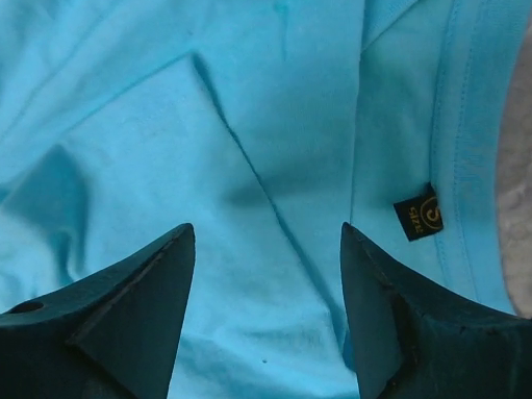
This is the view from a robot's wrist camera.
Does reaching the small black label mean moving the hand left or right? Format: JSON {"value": "right"}
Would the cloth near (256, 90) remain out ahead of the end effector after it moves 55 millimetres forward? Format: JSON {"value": false}
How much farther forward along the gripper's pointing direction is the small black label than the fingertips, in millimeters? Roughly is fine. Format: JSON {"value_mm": 11}
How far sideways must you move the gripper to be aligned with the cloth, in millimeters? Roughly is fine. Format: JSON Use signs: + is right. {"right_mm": -4}
